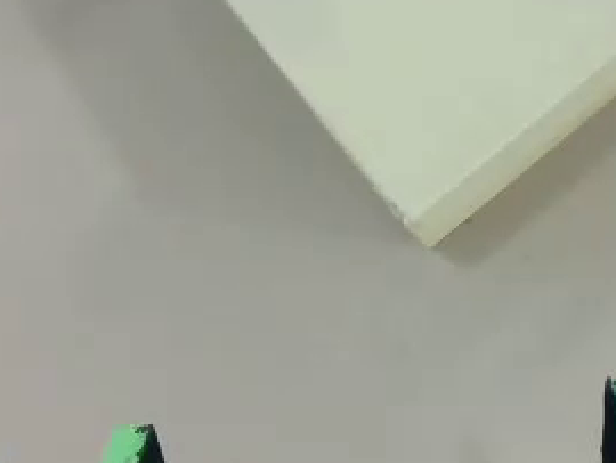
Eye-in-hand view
Prompt: What's the range from the camera to pixel (569,375)?
Response: 42.8 centimetres.

Prompt: If you stretched a string from pixel (569,375) straight to pixel (507,240), how long would it be?
Response: 8.1 centimetres.

Prompt: Would you say pixel (507,240) sits under 60 centimetres away from the camera? Answer yes or no.
Response: Yes.

Prompt: Pixel (425,309) and pixel (149,58): distance?
Response: 22.8 centimetres.

Prompt: Compute the norm of the vector from pixel (163,199) to pixel (336,151).
Response: 10.8 centimetres.

Prompt: i need the depth for pixel (163,199)
Response: 49.3 centimetres.

Prompt: What's the camera's distance to pixel (336,151)?
Response: 47.0 centimetres.

Prompt: How far from the camera would you say pixel (149,58) is?
Response: 50.5 centimetres.

